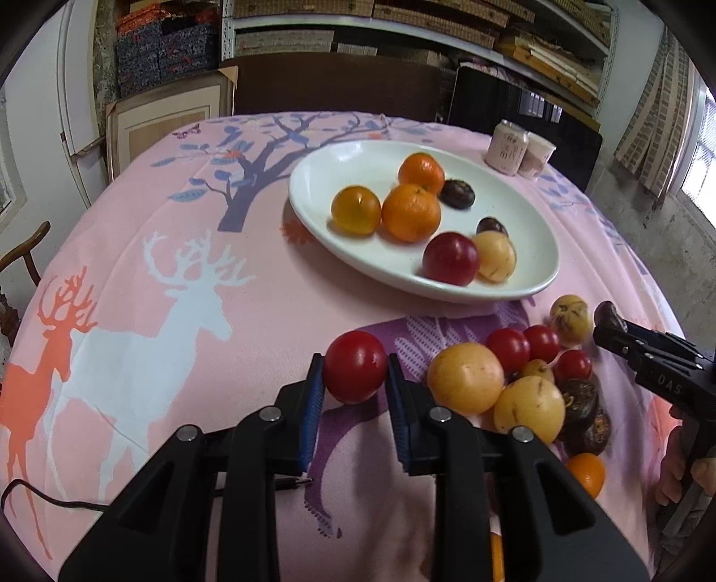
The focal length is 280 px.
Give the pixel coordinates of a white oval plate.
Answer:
[313, 215]

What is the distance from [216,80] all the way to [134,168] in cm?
79.3

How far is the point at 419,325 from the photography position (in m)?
0.175

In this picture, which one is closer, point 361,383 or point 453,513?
point 453,513

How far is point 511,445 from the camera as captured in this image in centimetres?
5.9

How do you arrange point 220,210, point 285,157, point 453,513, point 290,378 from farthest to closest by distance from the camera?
point 285,157
point 220,210
point 290,378
point 453,513

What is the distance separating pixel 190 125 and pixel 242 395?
56.0 cm

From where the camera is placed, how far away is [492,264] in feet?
0.589

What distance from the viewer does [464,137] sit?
1.621ft

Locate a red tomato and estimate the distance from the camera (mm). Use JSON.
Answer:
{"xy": [355, 374], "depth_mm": 106}

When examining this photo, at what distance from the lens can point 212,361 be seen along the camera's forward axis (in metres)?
0.139

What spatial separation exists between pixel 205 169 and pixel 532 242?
382 millimetres

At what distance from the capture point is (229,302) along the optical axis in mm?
167

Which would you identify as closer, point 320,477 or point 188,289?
point 320,477

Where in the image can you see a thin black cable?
[45, 499]

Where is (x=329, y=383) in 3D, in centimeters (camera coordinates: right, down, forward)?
(-1.0, 3.6, 11.0)

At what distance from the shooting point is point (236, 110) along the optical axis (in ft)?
2.706

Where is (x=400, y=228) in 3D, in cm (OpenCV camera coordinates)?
(3.4, -4.9, 19.8)

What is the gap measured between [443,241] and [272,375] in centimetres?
12.9

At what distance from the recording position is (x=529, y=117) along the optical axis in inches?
63.51
